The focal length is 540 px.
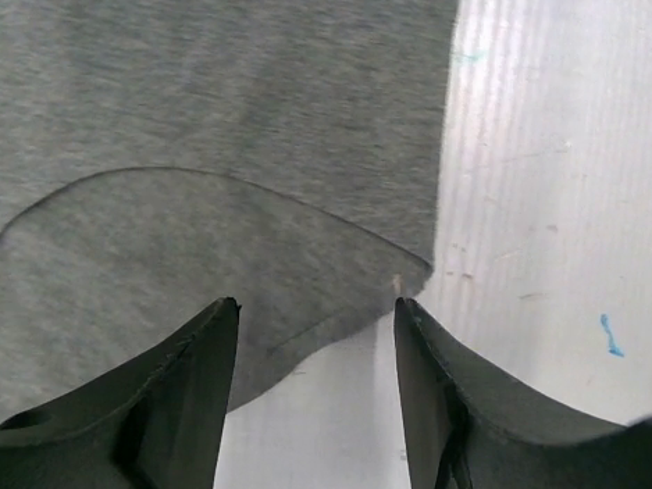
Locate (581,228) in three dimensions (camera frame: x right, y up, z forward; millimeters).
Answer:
(84, 5, 174)

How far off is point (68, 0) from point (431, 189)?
0.125m

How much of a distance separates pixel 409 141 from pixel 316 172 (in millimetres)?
31

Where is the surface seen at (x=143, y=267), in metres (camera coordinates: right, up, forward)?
(-0.059, -0.007, 0.178)

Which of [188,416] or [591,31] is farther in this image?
[591,31]

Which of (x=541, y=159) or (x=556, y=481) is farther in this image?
(x=541, y=159)

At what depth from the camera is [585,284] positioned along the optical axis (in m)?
0.178

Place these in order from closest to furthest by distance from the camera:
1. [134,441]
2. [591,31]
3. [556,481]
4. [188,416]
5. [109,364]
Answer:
1. [556,481]
2. [134,441]
3. [188,416]
4. [591,31]
5. [109,364]

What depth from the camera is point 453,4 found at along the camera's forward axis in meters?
0.162

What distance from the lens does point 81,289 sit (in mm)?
180

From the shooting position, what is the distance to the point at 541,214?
0.174 m

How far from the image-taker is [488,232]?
0.175 m

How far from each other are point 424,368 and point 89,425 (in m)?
0.057

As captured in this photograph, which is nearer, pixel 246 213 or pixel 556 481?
pixel 556 481

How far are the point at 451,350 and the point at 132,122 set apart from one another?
0.394 feet

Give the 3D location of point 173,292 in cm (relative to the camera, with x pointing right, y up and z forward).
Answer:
(-5.0, -1.5, 18.0)

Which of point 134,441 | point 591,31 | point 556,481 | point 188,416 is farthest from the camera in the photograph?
point 591,31

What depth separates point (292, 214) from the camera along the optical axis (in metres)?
0.175

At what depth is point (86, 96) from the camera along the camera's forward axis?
0.546 feet

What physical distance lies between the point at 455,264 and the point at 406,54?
69 millimetres

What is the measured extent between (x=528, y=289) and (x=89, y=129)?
0.150 meters

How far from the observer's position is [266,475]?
7.57 inches

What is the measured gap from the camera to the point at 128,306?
0.181m
